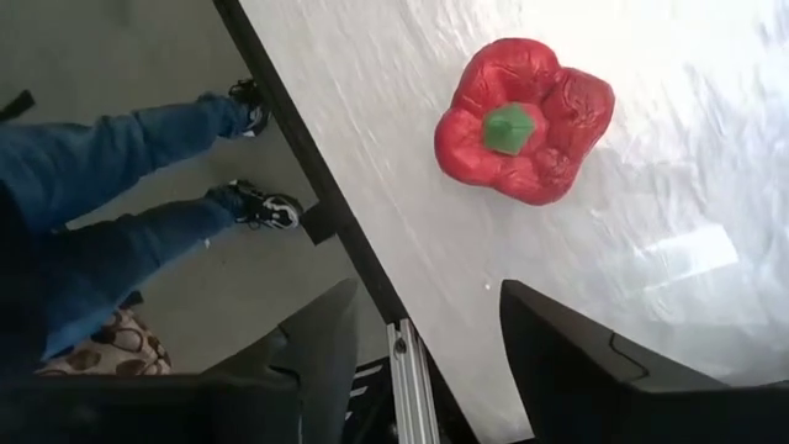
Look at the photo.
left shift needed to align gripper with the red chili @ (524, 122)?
No.
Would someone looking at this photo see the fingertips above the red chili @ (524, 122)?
No.
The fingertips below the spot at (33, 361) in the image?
No.
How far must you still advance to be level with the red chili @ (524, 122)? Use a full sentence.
Looking down the gripper's axis, the fingertips are behind the red chili @ (524, 122) by 71 millimetres.
